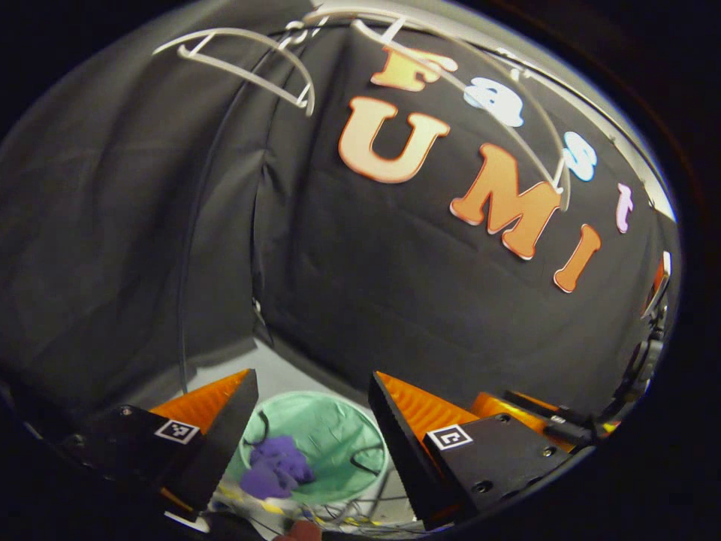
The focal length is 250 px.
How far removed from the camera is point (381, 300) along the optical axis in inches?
32.38

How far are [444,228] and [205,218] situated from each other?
72.4 cm

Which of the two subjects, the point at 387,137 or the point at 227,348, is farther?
the point at 227,348

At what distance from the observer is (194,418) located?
2.78 inches

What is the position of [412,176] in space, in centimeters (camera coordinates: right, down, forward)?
(16.3, -31.3, 65.1)

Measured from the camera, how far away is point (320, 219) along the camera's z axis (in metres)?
0.790

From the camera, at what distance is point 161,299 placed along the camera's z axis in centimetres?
52.6

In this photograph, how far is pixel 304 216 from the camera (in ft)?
2.646

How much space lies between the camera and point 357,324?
2.906 ft

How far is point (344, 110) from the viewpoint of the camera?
24.32 inches

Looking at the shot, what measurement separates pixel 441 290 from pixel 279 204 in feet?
2.200

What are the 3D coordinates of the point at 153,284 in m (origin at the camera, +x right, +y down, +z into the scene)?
(-0.567, 0.042, 0.482)

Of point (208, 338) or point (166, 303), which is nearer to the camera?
point (166, 303)

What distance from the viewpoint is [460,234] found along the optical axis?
0.671 metres

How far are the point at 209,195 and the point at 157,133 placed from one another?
0.307 m

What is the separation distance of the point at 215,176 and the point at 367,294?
0.668 metres

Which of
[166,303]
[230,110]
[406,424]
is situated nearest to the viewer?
[406,424]

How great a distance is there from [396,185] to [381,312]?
483 mm

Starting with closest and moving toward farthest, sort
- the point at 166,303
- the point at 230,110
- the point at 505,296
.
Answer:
the point at 230,110 < the point at 166,303 < the point at 505,296

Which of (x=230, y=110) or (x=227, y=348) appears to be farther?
(x=227, y=348)

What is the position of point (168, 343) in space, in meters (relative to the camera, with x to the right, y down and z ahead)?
(-0.656, 0.293, 0.602)

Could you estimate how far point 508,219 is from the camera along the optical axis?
0.608 metres

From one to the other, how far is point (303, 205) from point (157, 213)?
48.6cm
